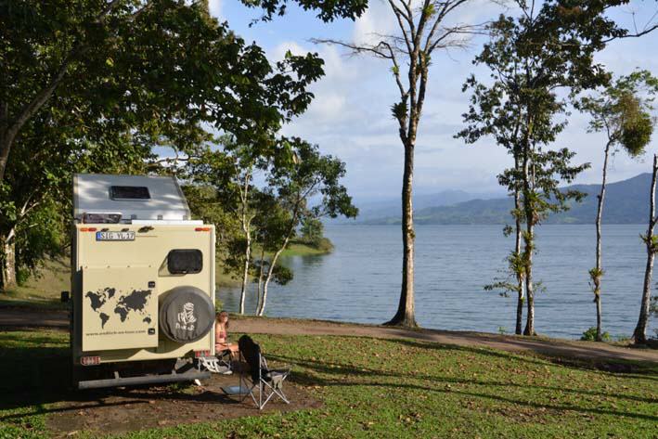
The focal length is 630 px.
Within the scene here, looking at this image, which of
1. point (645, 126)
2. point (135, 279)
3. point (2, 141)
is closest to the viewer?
point (135, 279)

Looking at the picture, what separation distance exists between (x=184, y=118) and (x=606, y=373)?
37.5 feet

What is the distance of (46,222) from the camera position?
25938 millimetres

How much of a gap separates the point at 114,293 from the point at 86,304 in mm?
365

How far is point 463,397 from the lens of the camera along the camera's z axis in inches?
421

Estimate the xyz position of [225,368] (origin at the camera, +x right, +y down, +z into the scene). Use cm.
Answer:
(-164, 237, 1001)

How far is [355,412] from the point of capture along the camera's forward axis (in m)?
9.23

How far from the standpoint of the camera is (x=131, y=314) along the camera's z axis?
8352 millimetres

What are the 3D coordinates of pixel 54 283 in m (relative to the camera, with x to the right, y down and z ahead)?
(-17.45, 4.07, 40.06)

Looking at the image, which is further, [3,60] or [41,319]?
[41,319]

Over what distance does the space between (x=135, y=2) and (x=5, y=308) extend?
1049cm

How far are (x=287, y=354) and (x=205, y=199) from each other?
1766cm

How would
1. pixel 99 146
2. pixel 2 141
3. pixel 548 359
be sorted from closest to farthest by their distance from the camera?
1. pixel 2 141
2. pixel 548 359
3. pixel 99 146

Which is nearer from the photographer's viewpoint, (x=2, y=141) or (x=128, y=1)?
(x=2, y=141)

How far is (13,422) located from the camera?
8.29 metres

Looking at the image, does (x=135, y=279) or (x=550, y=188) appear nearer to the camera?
(x=135, y=279)

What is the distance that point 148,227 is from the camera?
8.76 metres

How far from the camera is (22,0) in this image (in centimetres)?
1068

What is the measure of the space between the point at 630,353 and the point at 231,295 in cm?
4250

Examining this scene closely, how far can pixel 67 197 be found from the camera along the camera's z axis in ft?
79.3

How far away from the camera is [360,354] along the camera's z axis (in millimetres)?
14617

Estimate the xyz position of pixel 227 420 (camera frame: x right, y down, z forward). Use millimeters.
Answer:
(-1377, 2742, 8586)

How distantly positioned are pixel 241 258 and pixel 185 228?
2598 cm
